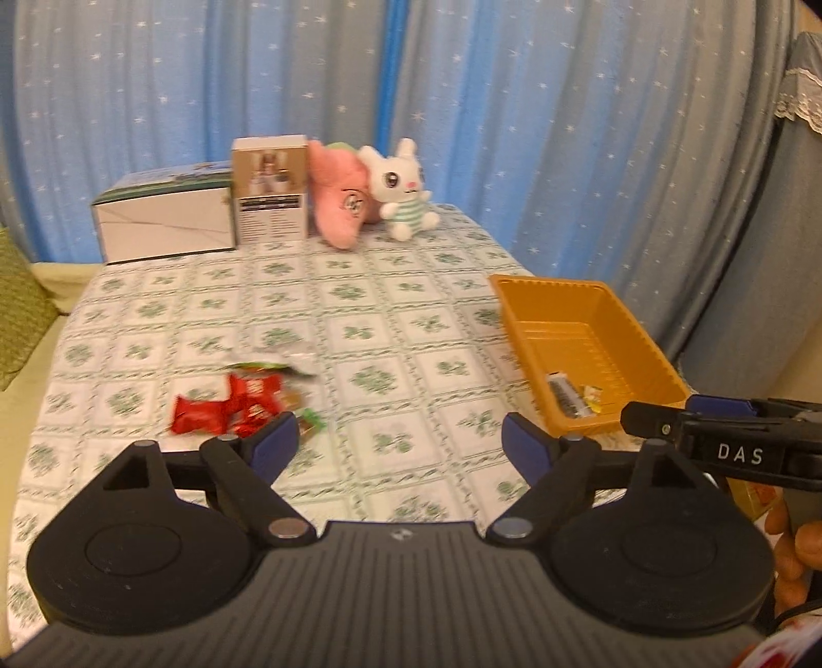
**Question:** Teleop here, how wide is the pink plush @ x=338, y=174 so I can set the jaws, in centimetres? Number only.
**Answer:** 10.5

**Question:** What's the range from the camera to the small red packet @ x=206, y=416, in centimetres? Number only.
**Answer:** 33.8

